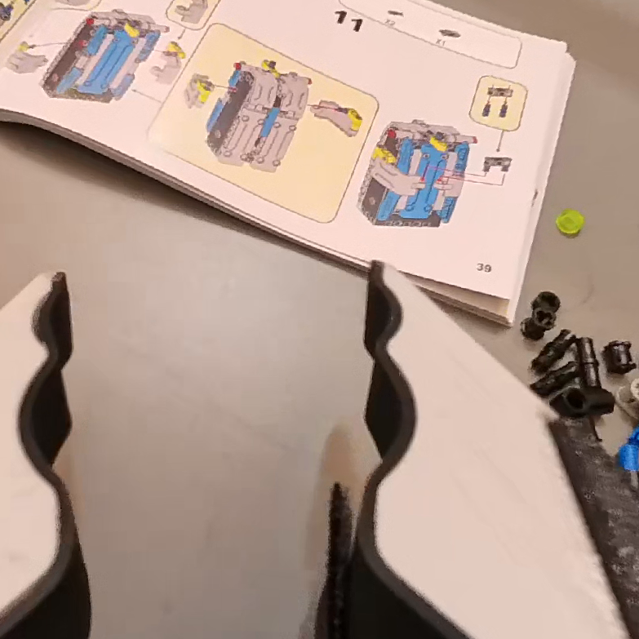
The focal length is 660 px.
Input: Camera distance of point (139,48)? Give it in cm. A rough figure will do. Just the number.
Output: 22
Input: 10 cm — is point (339,364) closer than that to the camera?
Output: no
Input: From where the camera is, is point (264,38) the more distant one compared to point (237,606)?
Output: yes
Input: Estimate how far from the lens point (383,621) is. Give it in cm. A rough figure will do. Just the number.
Output: 7
Input: Tell me whether point (85,261) is closer to the camera than point (587,572).
Output: no
Input: Estimate the distance that separates point (587,572) and point (339,364). Give it in cm. A rough figure will do. Just the number.
Output: 12
Input: Find the distance between point (139,48) and point (264,38). Give it in cm. A rough figure will do. Just the number.
Output: 5
